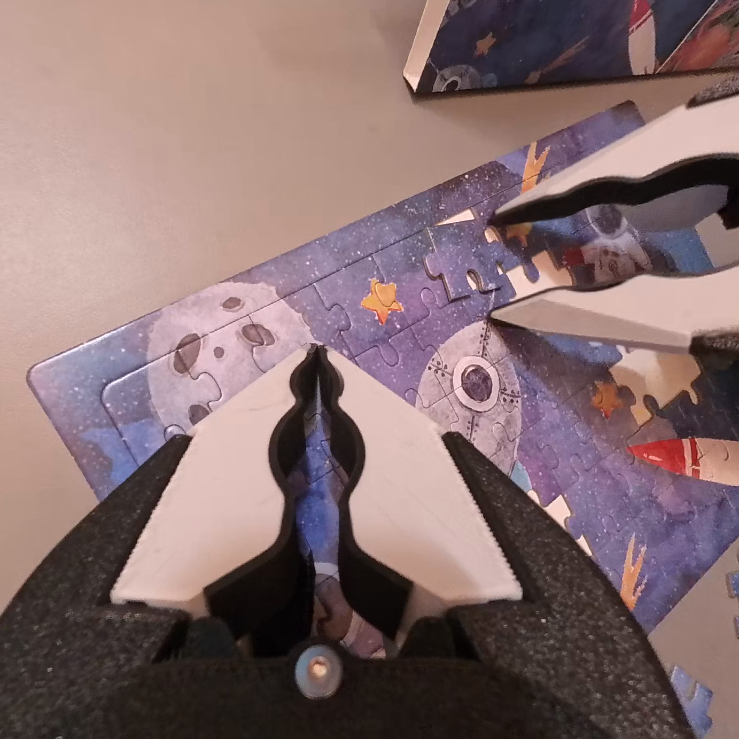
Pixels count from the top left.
- I need to know: is the beige table located at (34, 130) over 30 cm from the camera?
= no
- Where along the depth axis is pixel (458, 53), counting from the camera? Answer in cm. Just the number.
= 18.0
- How do the grey moon located at (223, 324) and pixel (665, 258) compare, which is closer to the camera?
= grey moon located at (223, 324)
